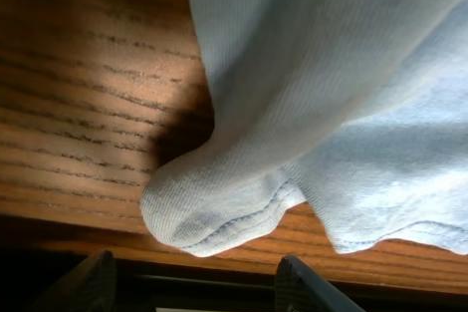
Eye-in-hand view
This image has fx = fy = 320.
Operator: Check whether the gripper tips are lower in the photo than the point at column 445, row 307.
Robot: no
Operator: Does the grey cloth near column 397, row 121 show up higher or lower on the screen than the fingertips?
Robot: higher
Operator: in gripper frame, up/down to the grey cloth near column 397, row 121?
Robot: up: 0.040 meters
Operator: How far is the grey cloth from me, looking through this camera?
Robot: 0.091 meters
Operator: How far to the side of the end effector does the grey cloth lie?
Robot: right: 0.057 meters
